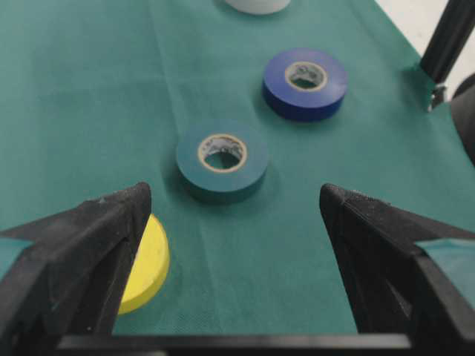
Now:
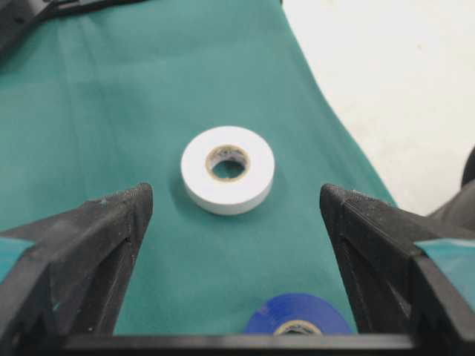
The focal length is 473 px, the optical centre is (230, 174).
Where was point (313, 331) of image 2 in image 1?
[317, 70]
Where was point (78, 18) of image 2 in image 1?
out of view
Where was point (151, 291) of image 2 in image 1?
[192, 50]
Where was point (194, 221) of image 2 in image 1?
[227, 15]
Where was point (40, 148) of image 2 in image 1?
out of view
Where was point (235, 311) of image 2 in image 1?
[257, 66]
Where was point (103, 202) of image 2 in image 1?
on the gripper
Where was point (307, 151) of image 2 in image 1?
out of view
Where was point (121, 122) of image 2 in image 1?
out of view
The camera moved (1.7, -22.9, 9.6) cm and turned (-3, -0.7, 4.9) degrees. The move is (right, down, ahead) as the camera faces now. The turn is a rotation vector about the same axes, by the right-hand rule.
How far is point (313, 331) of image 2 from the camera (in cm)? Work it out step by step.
Same point in image 1: (317, 70)
Lens distortion: small
Corrected for the turn = (317, 70) rotated by (3, 0.7, -4.9) degrees = (314, 36)
Parallax in y = 36 - 331 = -295 px
Pixels from centre = 36 - 174 = -138 px
Depth = (focal length * move down - pixels from centre * move ahead) / parallax = (473 * (-22.9) - (-138) * 9.6) / (-295) = (-10831.7 - (-1324.8)) / (-295) = -9506.9 / (-295) = 32.2 cm
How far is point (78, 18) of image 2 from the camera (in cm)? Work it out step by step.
Same point in image 1: out of view, so can't triangulate
Depth by eye ~ 51.5 cm
